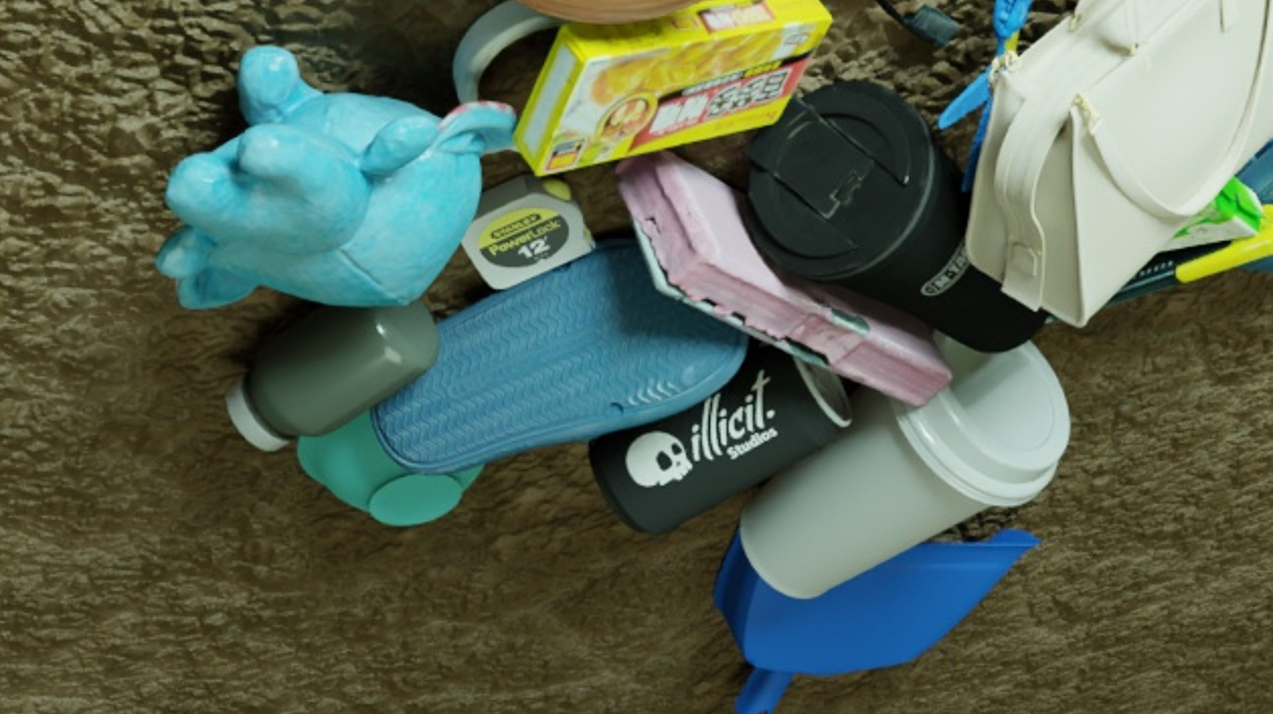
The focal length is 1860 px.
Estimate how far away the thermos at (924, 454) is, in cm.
118.9
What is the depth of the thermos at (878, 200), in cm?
101.7
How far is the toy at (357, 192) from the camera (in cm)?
83.0
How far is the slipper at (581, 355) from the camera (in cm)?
101.5
